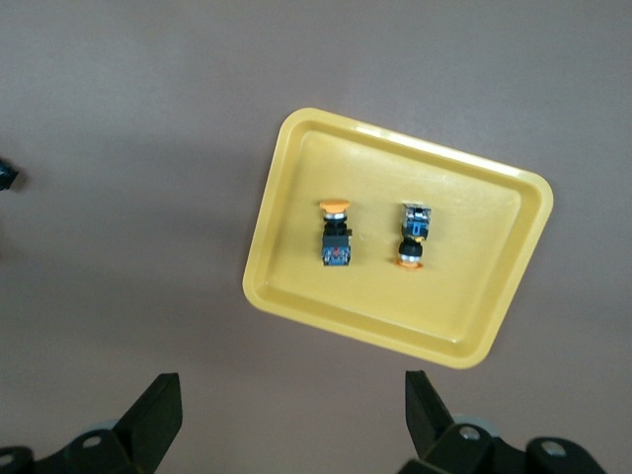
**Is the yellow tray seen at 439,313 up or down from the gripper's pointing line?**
Go down.

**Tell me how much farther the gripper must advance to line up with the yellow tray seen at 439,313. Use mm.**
Roughly 341mm.

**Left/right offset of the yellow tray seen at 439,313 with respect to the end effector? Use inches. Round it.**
It comes to 7in right.

